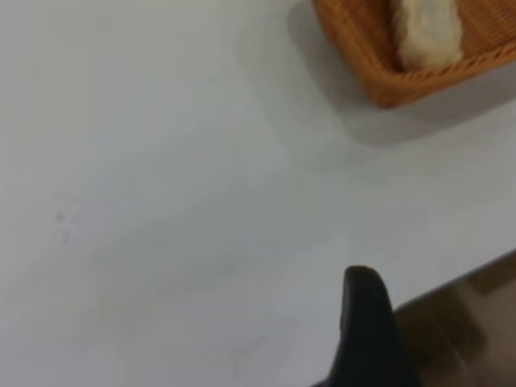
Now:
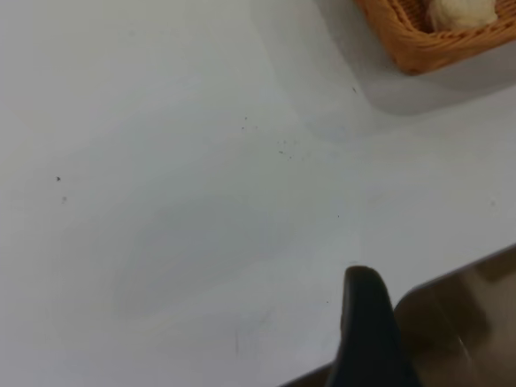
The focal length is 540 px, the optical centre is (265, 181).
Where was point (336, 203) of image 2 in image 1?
[324, 230]
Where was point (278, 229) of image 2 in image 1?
[271, 258]
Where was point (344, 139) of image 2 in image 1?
[328, 170]
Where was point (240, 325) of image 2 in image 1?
[239, 350]
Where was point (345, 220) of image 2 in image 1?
[332, 246]
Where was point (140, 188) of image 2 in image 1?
[141, 225]
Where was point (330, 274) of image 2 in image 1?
[321, 298]
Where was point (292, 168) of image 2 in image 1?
[281, 200]
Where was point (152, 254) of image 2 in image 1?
[155, 287]
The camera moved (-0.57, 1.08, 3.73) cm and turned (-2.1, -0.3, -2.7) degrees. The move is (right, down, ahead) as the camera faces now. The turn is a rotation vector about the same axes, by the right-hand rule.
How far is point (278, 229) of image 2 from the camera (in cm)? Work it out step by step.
In image 1: (271, 258)
Lens distortion: small
With the camera's turn undone = (271, 258) rotated by (2.1, 0.3, 2.7) degrees = (271, 238)
Shift in y = 238 − 229 = 9 px, too small to triangulate
Depth ≈ 44.3 cm
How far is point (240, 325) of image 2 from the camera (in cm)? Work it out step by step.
In image 1: (239, 350)
Lens distortion: small
With the camera's turn undone = (239, 350) rotated by (2.1, 0.3, 2.7) degrees = (235, 327)
Shift in x = 235 − 240 = -5 px, too small to triangulate
Depth ≈ 41.3 cm
